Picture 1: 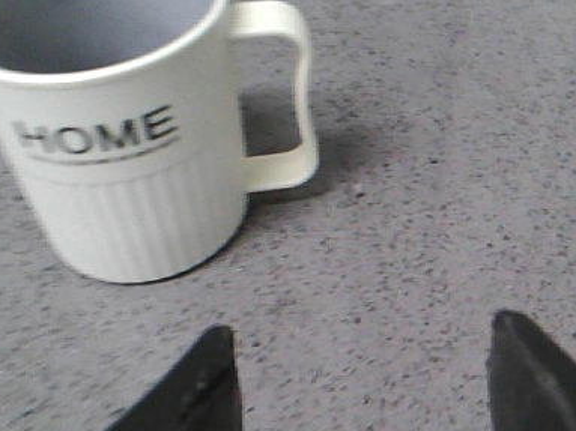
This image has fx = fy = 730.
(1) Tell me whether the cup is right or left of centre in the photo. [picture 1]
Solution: left
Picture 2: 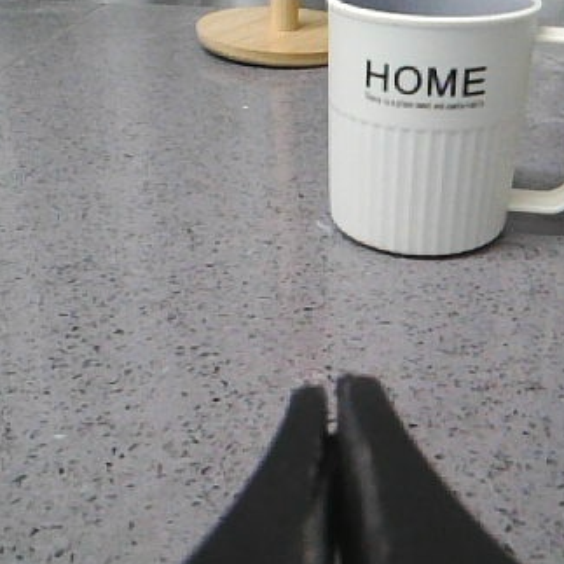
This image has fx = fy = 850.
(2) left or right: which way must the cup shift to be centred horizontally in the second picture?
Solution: left
